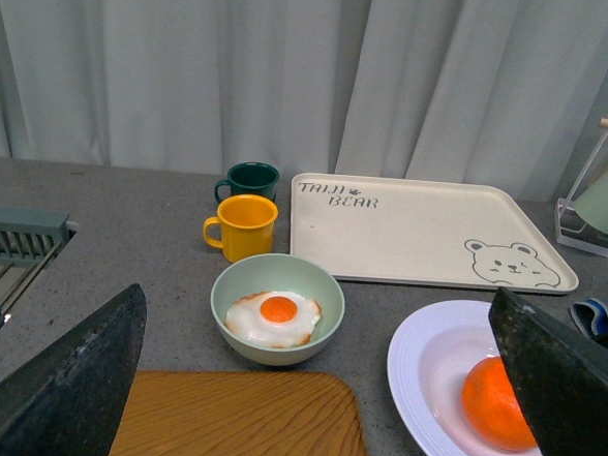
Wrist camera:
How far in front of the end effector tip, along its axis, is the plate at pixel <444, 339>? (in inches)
9.0 inches
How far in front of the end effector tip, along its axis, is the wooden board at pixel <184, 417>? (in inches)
5.5 inches
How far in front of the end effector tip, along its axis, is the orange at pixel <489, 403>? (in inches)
5.5 inches
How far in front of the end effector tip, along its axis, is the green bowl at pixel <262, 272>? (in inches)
11.7 inches
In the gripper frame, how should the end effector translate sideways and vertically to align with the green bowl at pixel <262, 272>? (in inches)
Left 1.0 inches, then down 8.4 inches
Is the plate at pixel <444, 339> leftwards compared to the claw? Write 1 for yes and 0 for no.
0
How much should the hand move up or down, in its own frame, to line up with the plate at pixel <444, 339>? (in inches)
Down 9.8 inches
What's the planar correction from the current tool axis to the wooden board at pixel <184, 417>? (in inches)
Left 3.4 inches, then down 9.7 inches
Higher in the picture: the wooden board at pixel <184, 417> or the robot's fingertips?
The robot's fingertips
